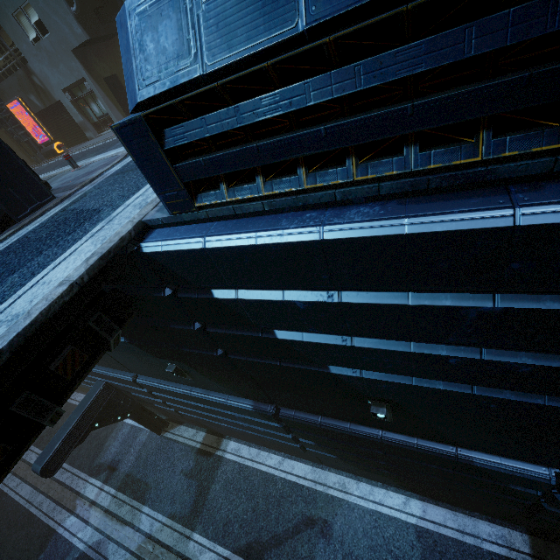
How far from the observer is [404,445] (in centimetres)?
633

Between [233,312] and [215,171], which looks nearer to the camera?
[215,171]

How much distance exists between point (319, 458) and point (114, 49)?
82.3 ft

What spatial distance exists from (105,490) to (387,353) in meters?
17.3

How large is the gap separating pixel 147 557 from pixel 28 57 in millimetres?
26328

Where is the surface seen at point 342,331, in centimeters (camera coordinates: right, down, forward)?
(84, 69, 377)

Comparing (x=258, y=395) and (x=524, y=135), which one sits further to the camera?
(x=258, y=395)

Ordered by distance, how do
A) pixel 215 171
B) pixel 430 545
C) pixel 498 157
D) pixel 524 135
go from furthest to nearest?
pixel 430 545, pixel 215 171, pixel 498 157, pixel 524 135

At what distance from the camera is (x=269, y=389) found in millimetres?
7043

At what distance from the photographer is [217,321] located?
187 inches

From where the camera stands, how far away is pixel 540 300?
2.52m

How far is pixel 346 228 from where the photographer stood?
263cm

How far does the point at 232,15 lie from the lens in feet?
7.49

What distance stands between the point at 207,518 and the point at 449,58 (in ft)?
51.4

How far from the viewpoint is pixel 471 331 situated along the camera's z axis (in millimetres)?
3002

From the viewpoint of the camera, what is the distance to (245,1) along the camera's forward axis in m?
2.22

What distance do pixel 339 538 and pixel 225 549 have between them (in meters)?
4.49

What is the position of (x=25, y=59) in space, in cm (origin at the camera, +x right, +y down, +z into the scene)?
(-1587, -1374, 1748)

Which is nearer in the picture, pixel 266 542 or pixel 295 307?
pixel 295 307

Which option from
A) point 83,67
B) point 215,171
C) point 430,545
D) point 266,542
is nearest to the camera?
point 215,171

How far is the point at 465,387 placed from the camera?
154 inches

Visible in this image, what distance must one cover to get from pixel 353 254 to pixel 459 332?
1524 mm

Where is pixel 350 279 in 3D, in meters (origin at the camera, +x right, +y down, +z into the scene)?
(0.76, 0.00, 3.02)
